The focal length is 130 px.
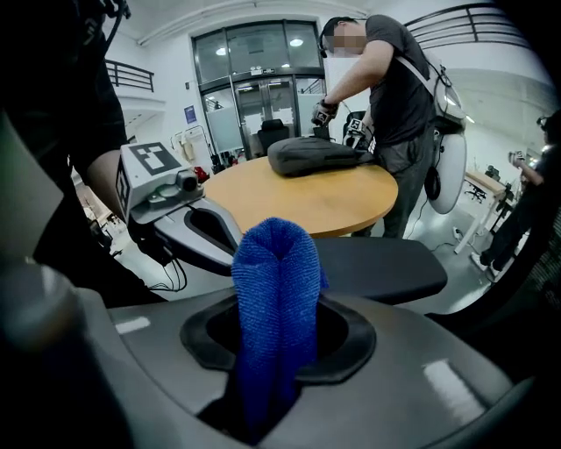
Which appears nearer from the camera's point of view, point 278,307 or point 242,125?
point 278,307

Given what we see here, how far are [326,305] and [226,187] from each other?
604 mm

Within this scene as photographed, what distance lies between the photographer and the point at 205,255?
112 mm

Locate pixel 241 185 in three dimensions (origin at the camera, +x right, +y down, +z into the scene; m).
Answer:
(-0.175, -0.146, 0.558)

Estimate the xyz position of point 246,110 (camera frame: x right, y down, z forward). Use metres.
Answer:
(-0.935, -2.916, 2.934)

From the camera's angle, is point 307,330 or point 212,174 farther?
point 212,174

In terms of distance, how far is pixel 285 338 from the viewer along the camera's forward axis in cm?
6.8

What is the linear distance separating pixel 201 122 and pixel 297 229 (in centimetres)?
413.1

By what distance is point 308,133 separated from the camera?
3425 millimetres

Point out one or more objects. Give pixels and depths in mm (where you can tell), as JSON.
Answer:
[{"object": "black padded armrest", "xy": [377, 267]}, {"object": "fuzzy blue folded cloth", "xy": [276, 281], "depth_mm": 82}]

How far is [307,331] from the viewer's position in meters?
0.068

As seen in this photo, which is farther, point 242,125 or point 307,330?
point 242,125

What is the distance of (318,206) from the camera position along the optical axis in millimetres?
353

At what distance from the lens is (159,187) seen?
0.117 m

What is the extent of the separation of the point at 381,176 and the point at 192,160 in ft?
12.914

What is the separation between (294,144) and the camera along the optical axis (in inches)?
19.20

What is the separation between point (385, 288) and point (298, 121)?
13.776ft

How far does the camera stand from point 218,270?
0.115 meters
